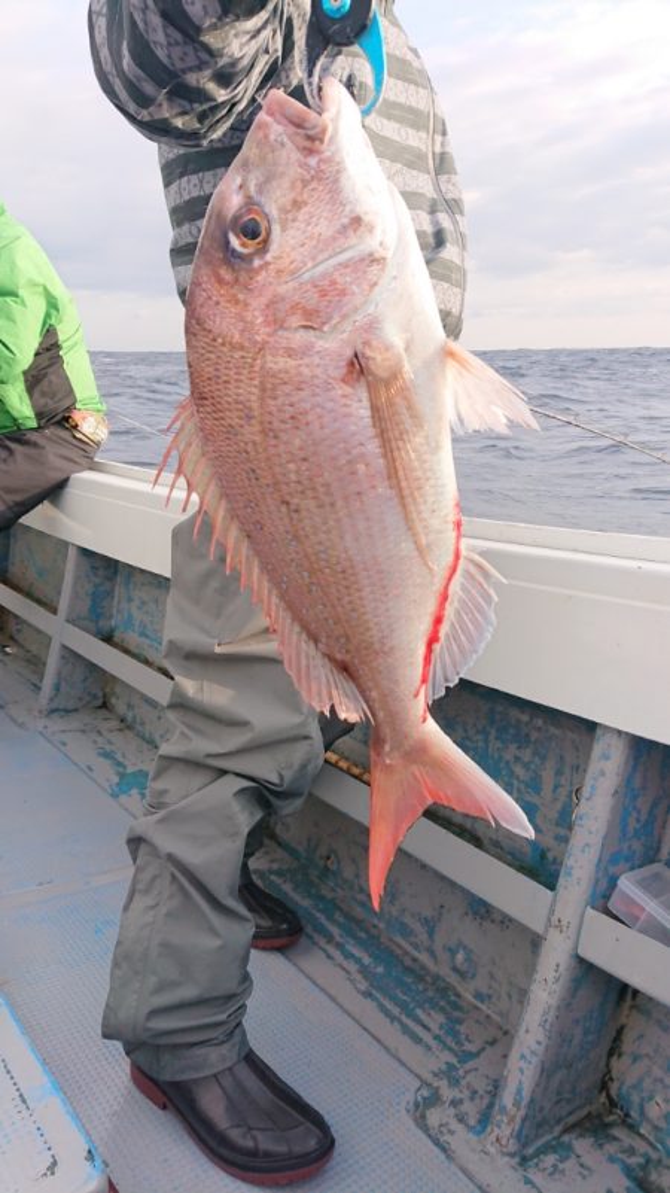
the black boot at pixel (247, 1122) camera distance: 5.3 ft
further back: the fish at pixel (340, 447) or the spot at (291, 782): The spot at (291, 782)
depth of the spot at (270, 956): 6.7 ft
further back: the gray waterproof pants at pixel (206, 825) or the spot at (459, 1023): The spot at (459, 1023)
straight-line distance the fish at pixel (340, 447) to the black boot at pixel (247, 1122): 2.8 ft
